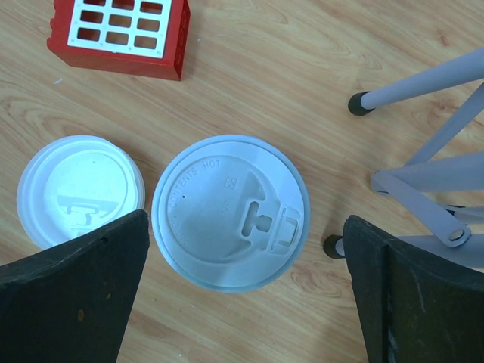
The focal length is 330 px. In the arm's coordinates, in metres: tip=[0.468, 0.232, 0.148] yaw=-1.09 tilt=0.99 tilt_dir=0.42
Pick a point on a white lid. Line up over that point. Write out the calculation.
White lid: pixel (80, 189)
Going straight down, the gripper lands at: (244, 218)
Offset right in the picture ≈ -0.125 m
Offset up in the picture ≈ 0.022 m
Picture right, in the arm's axes = (cos(yaw), sin(yaw)) = (cos(-1.09), sin(-1.09)) = (0.462, -0.887)
Picture up, in the arm's axes = (-sin(yaw), cos(yaw)) = (0.887, 0.462)
Move = offset right * picture right + offset up * picture up = -0.125 * (0.462, -0.887) + 0.022 * (0.887, 0.462) = (-0.038, 0.121) m
Target = tip + move = (0.468, 0.232) + (-0.038, 0.121) = (0.430, 0.353) m
Distance to move = sqrt((-0.038)^2 + 0.121^2) = 0.127 m
Lined up before the move (within 0.02 m)? 0.127 >= 0.02, so no
